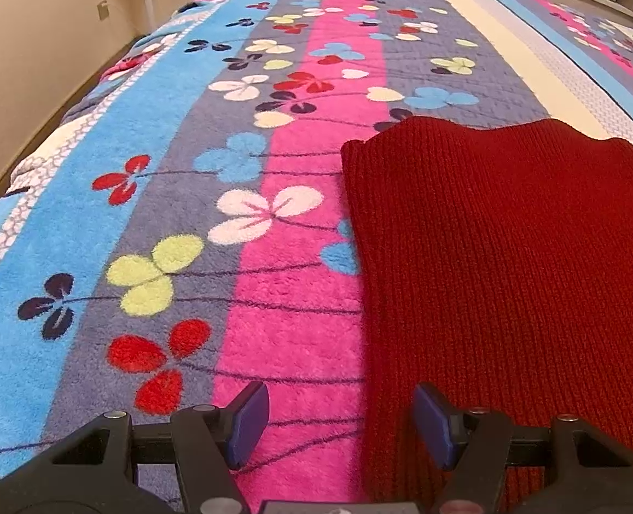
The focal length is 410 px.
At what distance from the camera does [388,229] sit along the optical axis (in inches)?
9.96

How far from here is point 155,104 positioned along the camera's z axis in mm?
412

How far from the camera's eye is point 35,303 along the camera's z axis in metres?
0.234

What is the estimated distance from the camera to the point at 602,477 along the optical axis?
54 millimetres

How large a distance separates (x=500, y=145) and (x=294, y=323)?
22.2cm

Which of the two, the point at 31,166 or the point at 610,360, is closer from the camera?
the point at 610,360

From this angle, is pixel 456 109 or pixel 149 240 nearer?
pixel 149 240

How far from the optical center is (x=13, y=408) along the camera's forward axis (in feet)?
0.599

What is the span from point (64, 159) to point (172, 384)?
0.278 meters

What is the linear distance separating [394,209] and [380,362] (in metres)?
0.106

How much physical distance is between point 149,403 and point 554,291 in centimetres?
23.3

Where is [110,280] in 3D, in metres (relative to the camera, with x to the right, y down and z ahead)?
(-0.138, 0.013, 0.248)

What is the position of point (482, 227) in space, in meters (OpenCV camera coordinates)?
(0.101, -0.020, 0.235)

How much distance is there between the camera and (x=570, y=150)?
12.01 inches

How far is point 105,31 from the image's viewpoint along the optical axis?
1.526 meters

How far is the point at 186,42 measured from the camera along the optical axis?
1.842ft

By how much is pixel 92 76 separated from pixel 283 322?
72.72 inches

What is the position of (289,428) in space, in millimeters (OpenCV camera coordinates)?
(-14, 84, 188)

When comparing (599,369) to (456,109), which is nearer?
(599,369)

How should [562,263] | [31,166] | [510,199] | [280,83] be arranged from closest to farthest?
[562,263], [510,199], [31,166], [280,83]

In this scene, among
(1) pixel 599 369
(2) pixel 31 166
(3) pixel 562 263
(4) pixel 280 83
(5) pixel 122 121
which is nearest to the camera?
(1) pixel 599 369

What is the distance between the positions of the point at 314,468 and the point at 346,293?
4.18 inches

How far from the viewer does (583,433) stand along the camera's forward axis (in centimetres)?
7.6
